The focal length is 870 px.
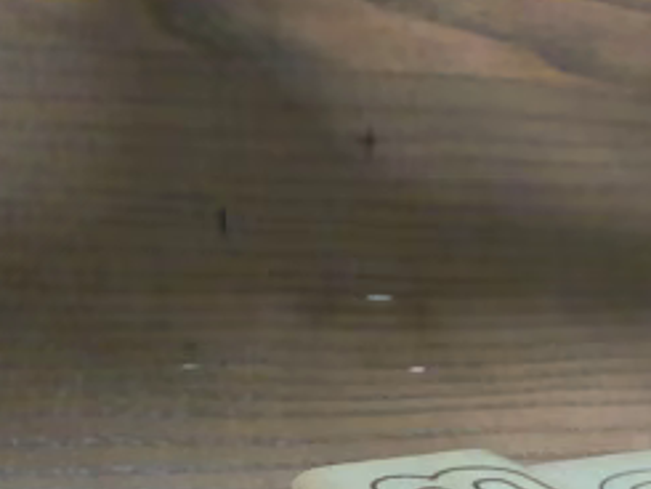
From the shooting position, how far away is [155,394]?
6.73 inches

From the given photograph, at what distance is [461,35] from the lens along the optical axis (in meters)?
0.207

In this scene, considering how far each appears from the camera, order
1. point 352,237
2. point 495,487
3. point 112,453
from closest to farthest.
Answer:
point 495,487 → point 112,453 → point 352,237

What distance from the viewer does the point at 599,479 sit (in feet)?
0.340

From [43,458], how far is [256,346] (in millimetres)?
48

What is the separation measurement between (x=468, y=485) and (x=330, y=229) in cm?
9.8

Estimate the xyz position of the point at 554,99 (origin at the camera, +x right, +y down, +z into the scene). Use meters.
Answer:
(0.054, -0.034, 0.213)

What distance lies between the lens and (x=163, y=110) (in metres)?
0.182

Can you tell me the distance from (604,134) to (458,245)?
0.049 meters

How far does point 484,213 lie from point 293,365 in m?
0.058

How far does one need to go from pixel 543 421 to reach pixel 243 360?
0.072 metres

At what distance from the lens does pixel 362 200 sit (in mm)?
192

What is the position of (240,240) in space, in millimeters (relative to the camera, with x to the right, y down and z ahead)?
(-18, -1, 182)

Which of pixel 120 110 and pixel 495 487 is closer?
pixel 495 487

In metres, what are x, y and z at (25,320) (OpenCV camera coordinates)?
(-0.059, 0.015, 0.165)

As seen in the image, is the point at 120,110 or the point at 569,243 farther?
the point at 569,243

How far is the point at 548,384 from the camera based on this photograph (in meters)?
0.200

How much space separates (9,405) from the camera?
16.2cm

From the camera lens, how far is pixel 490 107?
207mm

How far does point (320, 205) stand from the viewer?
0.189m

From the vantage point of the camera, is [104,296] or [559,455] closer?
[104,296]

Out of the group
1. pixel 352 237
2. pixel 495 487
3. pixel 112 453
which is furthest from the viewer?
pixel 352 237
